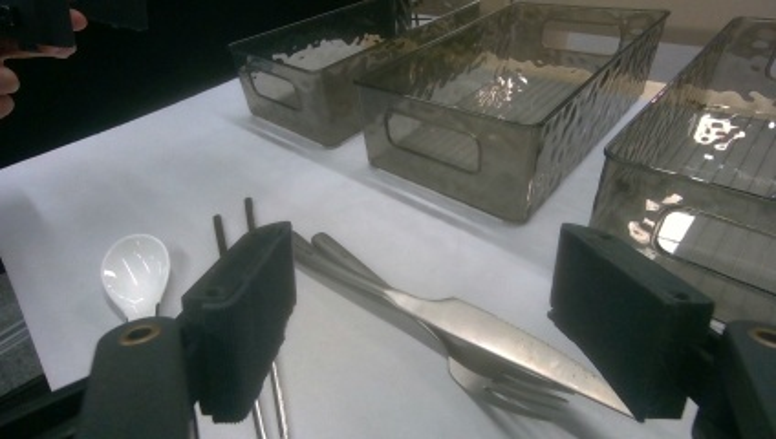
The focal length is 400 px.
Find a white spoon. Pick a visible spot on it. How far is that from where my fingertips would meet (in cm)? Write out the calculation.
Where the fingertips would meet: pixel (418, 242), depth ~ 11.2 cm
White spoon: pixel (136, 262), depth ~ 26.6 cm
Ahead = object depth - fingertip depth = 26.6 - 11.2 = 15.4 cm
Right of the fingertips ~ -17.8 cm
Down from the fingertips ~ 2.2 cm
Total distance = sqrt(ahead**2 + right**2 + down**2) = sqrt(15.4**2 + (-17.8)**2 + 2.2**2) = 23.6 cm
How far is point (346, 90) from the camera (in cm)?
36.6
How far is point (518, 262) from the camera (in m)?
0.251
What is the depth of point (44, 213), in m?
0.354
